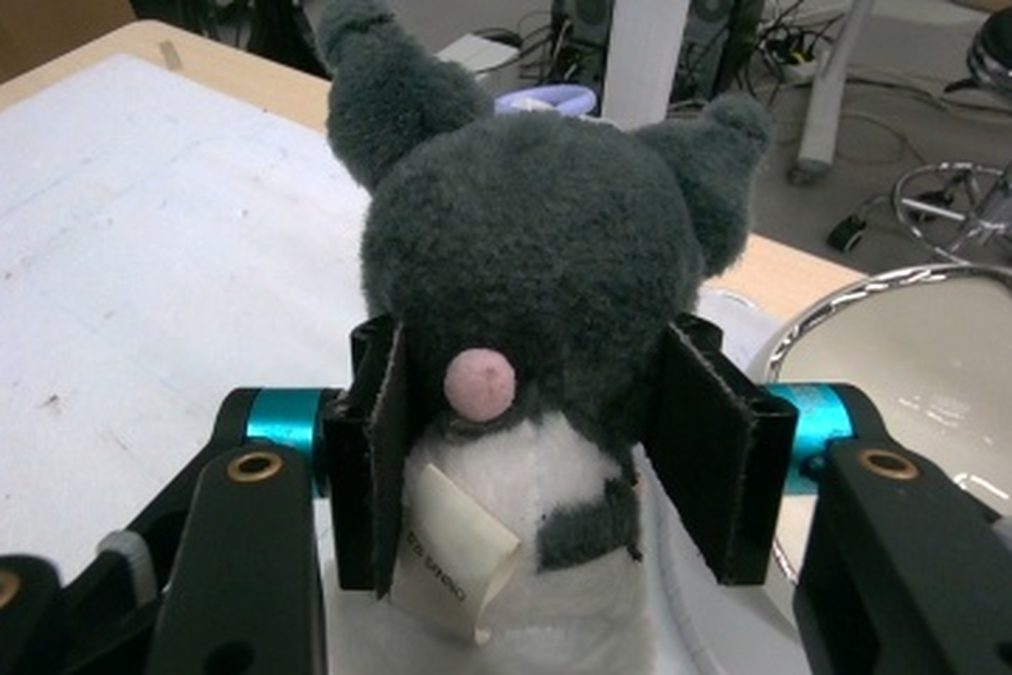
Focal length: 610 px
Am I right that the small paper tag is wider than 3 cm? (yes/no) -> No
